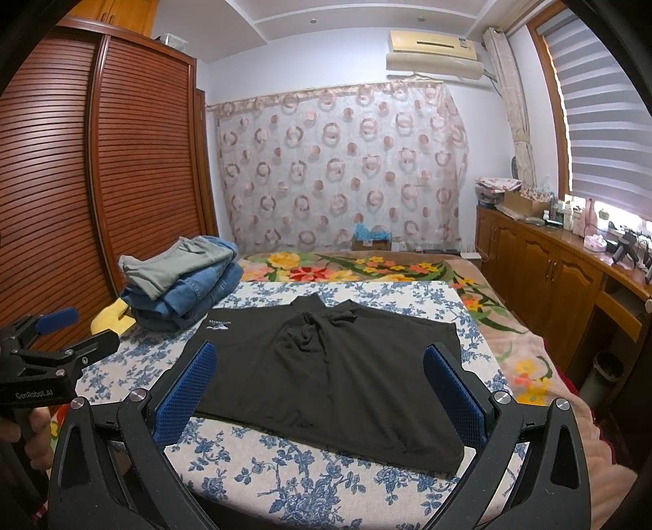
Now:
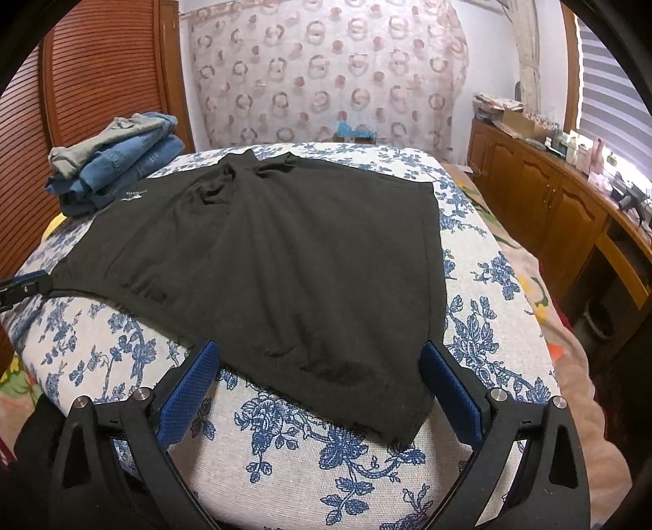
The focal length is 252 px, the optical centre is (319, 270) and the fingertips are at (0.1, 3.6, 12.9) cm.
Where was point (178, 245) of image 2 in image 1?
[302, 387]
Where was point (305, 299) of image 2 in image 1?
[397, 418]
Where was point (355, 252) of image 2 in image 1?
[416, 388]
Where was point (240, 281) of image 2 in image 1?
[357, 412]
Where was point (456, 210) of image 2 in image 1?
[471, 343]
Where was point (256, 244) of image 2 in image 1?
[361, 387]
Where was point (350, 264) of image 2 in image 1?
[414, 395]
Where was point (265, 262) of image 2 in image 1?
[369, 400]
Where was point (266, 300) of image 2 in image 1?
[377, 422]
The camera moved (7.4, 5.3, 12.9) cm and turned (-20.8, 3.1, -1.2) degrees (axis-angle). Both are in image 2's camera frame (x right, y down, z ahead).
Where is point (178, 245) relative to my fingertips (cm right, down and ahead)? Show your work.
Same point in image 1: (302, 387)
Lens distortion: too large to triangulate
Depth by eye ≈ 17.7 cm
Right of the camera ≈ -11.2 cm
Down from the camera ≈ -2.0 cm
From the fingertips = (right, down, depth) - fingertips = (-11.2, -2.0, 17.7) - (0.1, 3.6, 12.9) = (-11.3, -5.6, 4.8) cm
Between the fingers? no
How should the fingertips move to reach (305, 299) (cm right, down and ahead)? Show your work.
Same point in image 1: (397, 418)
Lens distortion: too large to triangulate
Depth by eye ≈ 13.5 cm
Right of the camera = (x - centre x) × depth / focal length = (305 - 319) × 13.5 / 252 = -0.8 cm
Down from the camera = (y - centre y) × depth / focal length = (299 - 270) × 13.5 / 252 = 1.6 cm
From the fingertips = (right, down, depth) - fingertips = (-0.8, 1.6, 13.5) - (0.1, 3.6, 12.9) = (-0.9, -2.0, 0.6) cm
Between the fingers? no
